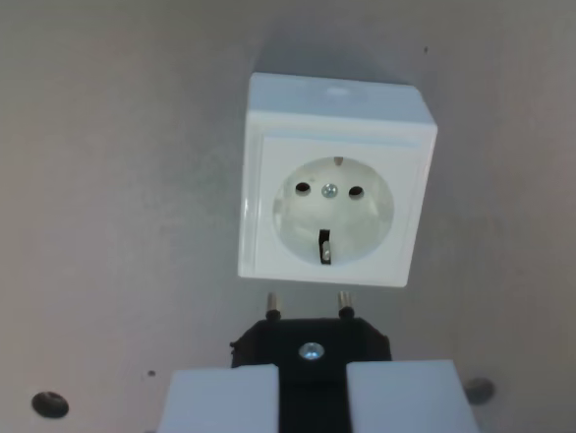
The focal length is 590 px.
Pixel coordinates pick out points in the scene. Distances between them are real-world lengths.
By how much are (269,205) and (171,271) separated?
0.290 feet

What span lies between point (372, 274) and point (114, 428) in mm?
176

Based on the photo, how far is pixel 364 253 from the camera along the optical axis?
0.669 ft

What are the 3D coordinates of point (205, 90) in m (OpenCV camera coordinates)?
(-0.031, -0.048, 0.228)

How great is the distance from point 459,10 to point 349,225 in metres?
0.087

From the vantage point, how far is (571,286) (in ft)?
0.878

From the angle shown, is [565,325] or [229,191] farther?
[565,325]

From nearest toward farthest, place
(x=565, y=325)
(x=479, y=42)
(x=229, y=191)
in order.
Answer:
(x=479, y=42), (x=229, y=191), (x=565, y=325)

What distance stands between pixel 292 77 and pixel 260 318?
0.112 m

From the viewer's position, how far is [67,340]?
279 millimetres

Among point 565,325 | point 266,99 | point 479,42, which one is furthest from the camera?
point 565,325

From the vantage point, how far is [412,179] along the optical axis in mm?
189

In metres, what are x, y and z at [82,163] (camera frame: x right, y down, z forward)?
(-0.082, -0.021, 0.241)

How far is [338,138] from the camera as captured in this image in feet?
0.602

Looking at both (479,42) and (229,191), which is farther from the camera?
(229,191)

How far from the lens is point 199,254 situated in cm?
25.9

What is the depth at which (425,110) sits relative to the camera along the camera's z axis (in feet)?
0.650

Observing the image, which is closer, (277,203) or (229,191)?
(277,203)

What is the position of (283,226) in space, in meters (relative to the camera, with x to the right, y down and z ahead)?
(-0.001, 0.003, 0.201)

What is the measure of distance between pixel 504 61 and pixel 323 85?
0.227 feet

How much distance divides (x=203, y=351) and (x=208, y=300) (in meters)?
0.029

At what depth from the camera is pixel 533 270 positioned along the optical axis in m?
0.263

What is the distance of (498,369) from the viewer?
0.946 ft
